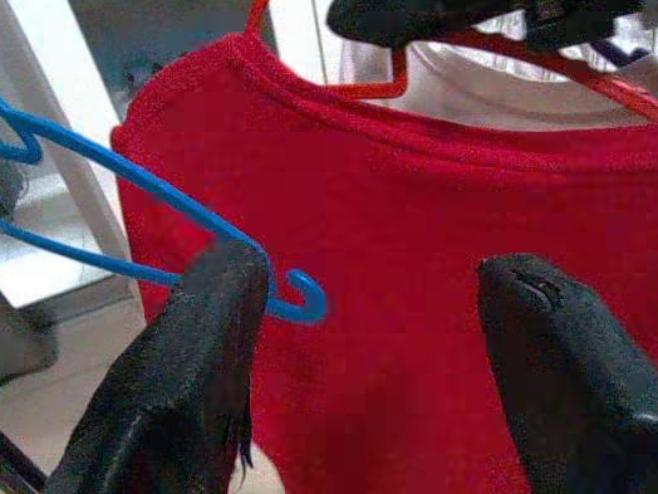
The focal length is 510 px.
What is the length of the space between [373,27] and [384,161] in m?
0.060

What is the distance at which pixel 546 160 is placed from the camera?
0.196 meters

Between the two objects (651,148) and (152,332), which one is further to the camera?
(651,148)

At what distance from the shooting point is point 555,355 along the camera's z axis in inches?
2.76

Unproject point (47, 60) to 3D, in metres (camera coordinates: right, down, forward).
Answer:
(-0.344, -0.227, 0.610)

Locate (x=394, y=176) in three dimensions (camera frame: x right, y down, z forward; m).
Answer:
(0.030, -0.032, 0.229)

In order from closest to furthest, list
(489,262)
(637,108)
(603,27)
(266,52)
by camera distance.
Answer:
(489,262) < (603,27) < (637,108) < (266,52)

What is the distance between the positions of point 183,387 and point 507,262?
61mm

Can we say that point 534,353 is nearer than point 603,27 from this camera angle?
Yes

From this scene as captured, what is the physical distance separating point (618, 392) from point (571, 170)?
0.152m

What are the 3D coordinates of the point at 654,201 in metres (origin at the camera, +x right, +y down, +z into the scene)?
(0.124, -0.017, 0.191)

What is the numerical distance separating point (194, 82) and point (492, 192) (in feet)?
0.563

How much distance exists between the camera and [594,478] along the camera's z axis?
64 millimetres

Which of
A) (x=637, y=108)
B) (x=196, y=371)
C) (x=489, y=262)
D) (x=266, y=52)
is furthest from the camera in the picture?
(x=266, y=52)

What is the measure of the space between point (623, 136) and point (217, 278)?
0.176m

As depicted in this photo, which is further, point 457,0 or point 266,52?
point 266,52

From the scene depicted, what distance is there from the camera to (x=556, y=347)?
0.229 ft

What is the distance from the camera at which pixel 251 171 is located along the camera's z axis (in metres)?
0.278

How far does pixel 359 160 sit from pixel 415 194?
3.2 cm

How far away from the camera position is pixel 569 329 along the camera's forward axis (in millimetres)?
70

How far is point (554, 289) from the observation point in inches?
3.08

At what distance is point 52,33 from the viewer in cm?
59.5

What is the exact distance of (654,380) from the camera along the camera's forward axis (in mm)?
63
